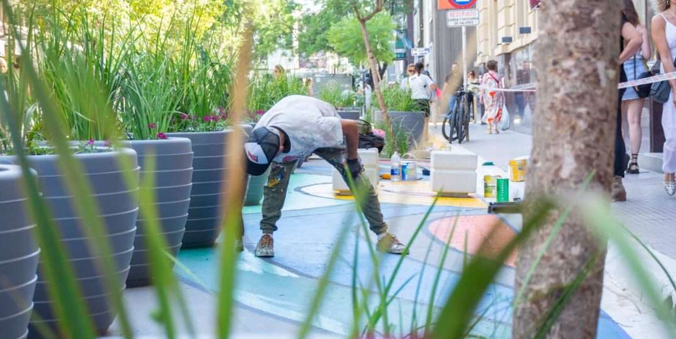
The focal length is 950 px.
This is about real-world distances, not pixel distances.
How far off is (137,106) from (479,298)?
5.02 meters

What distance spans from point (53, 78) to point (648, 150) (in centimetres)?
863

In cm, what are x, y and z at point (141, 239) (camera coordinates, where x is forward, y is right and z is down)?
(495, -103, 36)

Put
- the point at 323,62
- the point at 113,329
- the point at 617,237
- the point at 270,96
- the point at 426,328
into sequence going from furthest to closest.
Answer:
the point at 323,62 → the point at 270,96 → the point at 113,329 → the point at 426,328 → the point at 617,237

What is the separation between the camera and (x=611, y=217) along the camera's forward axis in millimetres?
718

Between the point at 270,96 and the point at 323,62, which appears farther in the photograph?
the point at 323,62

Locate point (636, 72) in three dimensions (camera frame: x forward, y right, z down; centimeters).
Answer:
(895, 280, -91)

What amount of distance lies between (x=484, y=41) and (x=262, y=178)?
24.3m

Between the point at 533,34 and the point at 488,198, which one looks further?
the point at 533,34

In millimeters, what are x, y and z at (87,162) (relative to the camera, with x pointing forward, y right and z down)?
(3786, -1007, -28)

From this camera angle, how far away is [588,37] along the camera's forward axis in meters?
1.64

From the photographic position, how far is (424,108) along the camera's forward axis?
1702 centimetres

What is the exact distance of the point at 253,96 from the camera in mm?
10214

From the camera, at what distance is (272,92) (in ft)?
38.9

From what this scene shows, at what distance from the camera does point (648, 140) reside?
11.6 meters

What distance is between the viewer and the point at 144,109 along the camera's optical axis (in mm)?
5494

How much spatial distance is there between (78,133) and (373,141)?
2.35 m

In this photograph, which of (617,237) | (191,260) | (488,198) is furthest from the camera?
(488,198)

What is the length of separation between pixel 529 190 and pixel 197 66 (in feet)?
17.4

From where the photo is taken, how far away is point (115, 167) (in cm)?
388

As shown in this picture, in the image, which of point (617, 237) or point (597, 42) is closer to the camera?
point (617, 237)

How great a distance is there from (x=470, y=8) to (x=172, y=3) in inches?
803

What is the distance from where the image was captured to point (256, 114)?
9.60 metres
